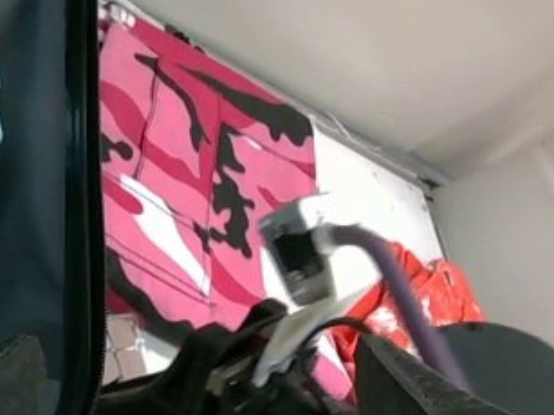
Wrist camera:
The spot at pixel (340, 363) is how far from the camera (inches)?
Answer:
21.3
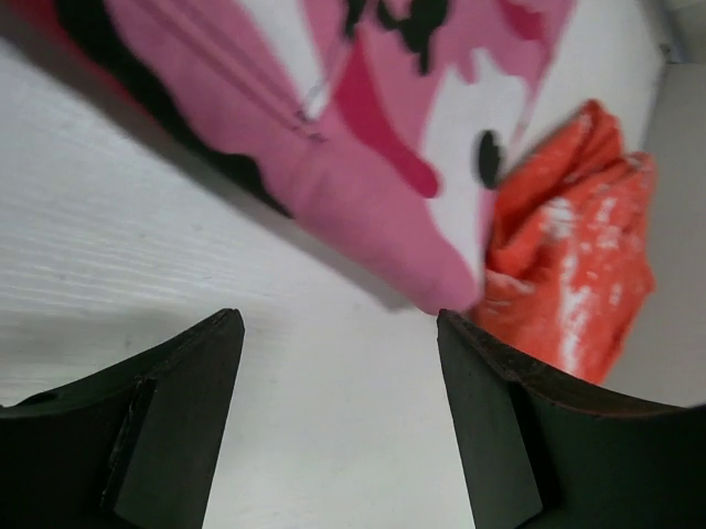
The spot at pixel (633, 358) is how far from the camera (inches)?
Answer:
20.6
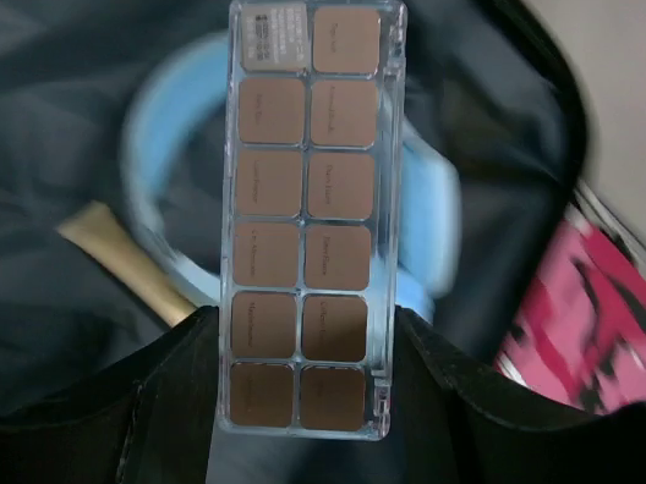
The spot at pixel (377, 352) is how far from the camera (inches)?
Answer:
5.4
